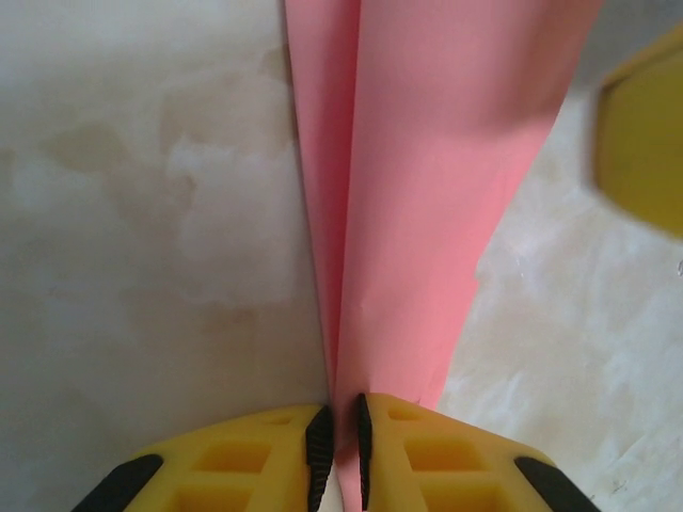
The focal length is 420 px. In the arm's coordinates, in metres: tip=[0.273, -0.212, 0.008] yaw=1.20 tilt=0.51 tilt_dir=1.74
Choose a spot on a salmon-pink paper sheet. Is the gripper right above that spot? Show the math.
Salmon-pink paper sheet: pixel (428, 98)
Where the gripper would land: (338, 412)
Offset right in the image ≈ 0.016 m
Offset up in the image ≈ 0.067 m
Image right, in the arm's axes = (cos(yaw), sin(yaw)) = (cos(1.20), sin(1.20)) = (0.362, 0.932)
Image up, in the arm's axes = (-sin(yaw), cos(yaw)) = (-0.932, 0.362)
Move = offset right × image right + offset up × image up = 0.016 × (0.362, 0.932) + 0.067 × (-0.932, 0.362) = (-0.057, 0.039) m
New position = tip + move = (0.273, -0.212) + (-0.057, 0.039) = (0.216, -0.173) m
Length of the move = √((-0.057)² + 0.039²) = 0.069 m
Lined up (within 0.02 m)? 0.069 ≥ 0.02, so no
